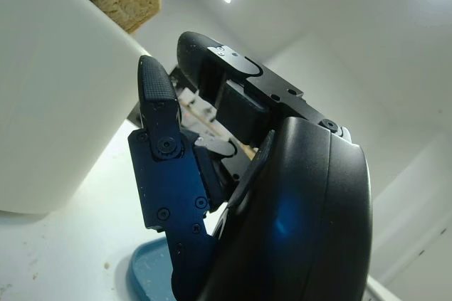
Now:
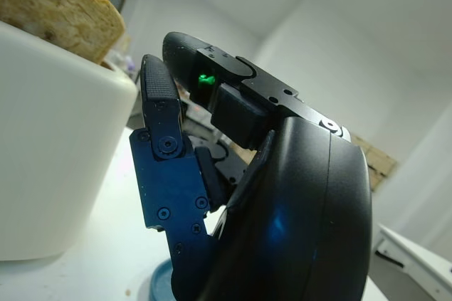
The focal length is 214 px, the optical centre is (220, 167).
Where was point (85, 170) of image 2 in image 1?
[93, 132]
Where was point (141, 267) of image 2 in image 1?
[122, 244]
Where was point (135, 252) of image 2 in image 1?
[118, 230]
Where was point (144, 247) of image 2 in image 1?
[127, 228]
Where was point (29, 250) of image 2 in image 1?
[16, 202]
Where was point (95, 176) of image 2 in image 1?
[99, 141]
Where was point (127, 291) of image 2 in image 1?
[106, 264]
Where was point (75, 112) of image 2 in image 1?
[100, 73]
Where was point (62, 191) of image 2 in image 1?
[66, 148]
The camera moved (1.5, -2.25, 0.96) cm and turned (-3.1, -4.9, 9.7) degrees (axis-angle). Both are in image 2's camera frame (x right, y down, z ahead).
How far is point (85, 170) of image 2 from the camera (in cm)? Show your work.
Match in image 1: (93, 132)
Lens distortion: small
With the camera's turn undone = (93, 132) rotated by (3.1, 4.9, -9.7) degrees = (111, 142)
Disparity in y = 142 − 170 = -28 px
Pixels from centre = 142 − 167 = -25 px
Depth = (focal length × move down − pixels from centre × move ahead) / disparity = (214 × (-2.25) − (-25) × 0.96) / (-28) = (-481.5 − (-24)) / (-28) = -457.5 / (-28) = 16.3 cm
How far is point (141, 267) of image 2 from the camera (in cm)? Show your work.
Match in image 1: (122, 244)
Lens distortion: small
With the camera's turn undone = (122, 244) rotated by (3.1, 4.9, -9.7) degrees = (157, 242)
Disparity in y = 242 − 267 = -25 px
Pixels from centre = 242 − 167 = 75 px
Depth = (focal length × move down − pixels from centre × move ahead) / disparity = (214 × (-2.25) − 75 × 0.96) / (-25) = (-481.5 − 72) / (-25) = -553.5 / (-25) = 22.1 cm
